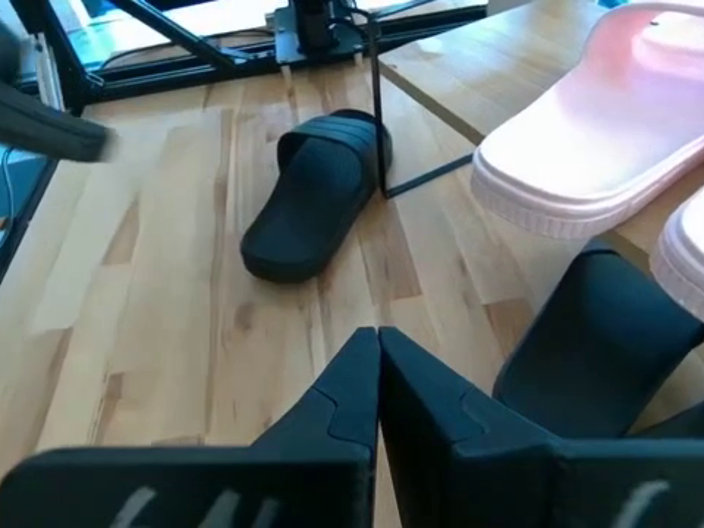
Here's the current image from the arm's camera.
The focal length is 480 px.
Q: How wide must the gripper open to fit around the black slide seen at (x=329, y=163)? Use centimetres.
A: 8.7 centimetres
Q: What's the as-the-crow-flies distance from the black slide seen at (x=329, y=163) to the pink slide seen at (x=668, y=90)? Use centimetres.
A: 28.2 centimetres
